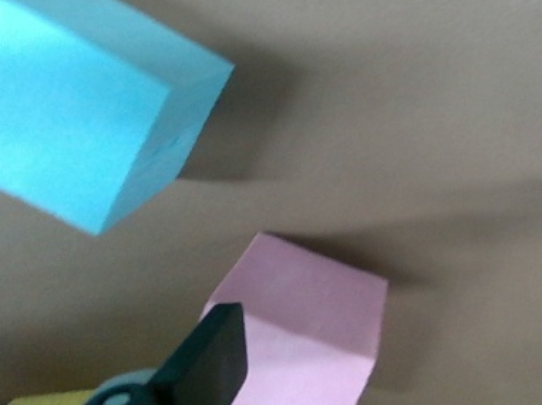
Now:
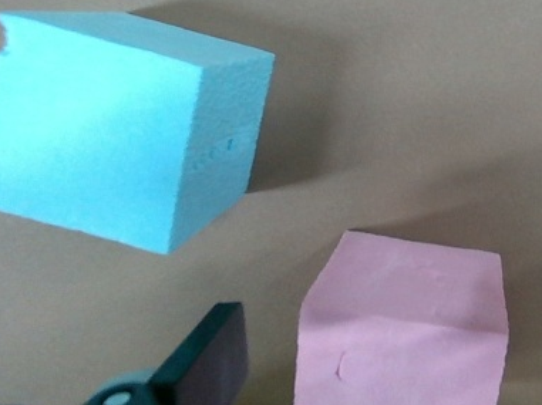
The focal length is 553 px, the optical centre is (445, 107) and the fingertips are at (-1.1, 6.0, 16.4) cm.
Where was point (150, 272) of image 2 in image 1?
[75, 244]
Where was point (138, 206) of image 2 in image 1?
[82, 188]
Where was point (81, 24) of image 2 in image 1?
[65, 13]
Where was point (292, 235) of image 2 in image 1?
[209, 224]
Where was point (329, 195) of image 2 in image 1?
[252, 197]
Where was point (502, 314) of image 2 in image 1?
[374, 339]
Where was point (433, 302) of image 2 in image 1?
[319, 317]
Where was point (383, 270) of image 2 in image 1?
[283, 279]
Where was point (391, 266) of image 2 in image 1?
[292, 276]
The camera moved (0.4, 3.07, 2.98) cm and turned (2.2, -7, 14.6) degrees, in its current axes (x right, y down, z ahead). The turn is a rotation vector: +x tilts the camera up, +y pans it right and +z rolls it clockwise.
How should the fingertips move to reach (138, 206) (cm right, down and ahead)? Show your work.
In image 1: (82, 188)
Lens distortion: small
With the camera's turn undone = (82, 188) rotated by (-2.2, 7, -14.6) degrees = (201, 279)
Shift in y = 279 - 206 = 73 px
Pixels from centre = 279 - 107 = 172 px
Depth = (focal length * move down - pixels from centre * move ahead) / shift = (553 * 3.07 - 172 * 2.98) / 73 = (1697.71 - 512.56) / 73 = 1185.15 / 73 = 16.2 cm
Right of the camera: about -9.1 cm
Down from the camera: about 3.0 cm
Offset = (right, down, depth) - fingertips = (-9.1, 3.0, 16.2) - (-1.1, 6.0, 16.4) = (-8.0, -3.0, -0.2) cm
Between the fingers? no
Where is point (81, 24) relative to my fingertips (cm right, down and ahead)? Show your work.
In image 1: (65, 13)
Lens distortion: small
With the camera's turn undone = (65, 13) rotated by (-2.2, 7, -14.6) degrees = (150, 124)
Shift in y = 124 - 24 = 100 px
Pixels from centre = 124 - 107 = 17 px
Depth = (focal length * move down - pixels from centre * move ahead) / shift = (553 * 3.07 - 17 * 2.98) / 100 = (1697.71 - 50.66) / 100 = 1647.05 / 100 = 16.5 cm
Right of the camera = (x - centre x) * depth / focal length = (81 - 445) * 16.5 / 553 = -10.9 cm
Down from the camera = (y - centre y) * depth / focal length = (24 - 107) * 16.5 / 553 = -2.5 cm
Offset = (right, down, depth) - fingertips = (-10.9, -2.5, 16.5) - (-1.1, 6.0, 16.4) = (-9.8, -8.5, 0.1) cm
Between the fingers? no
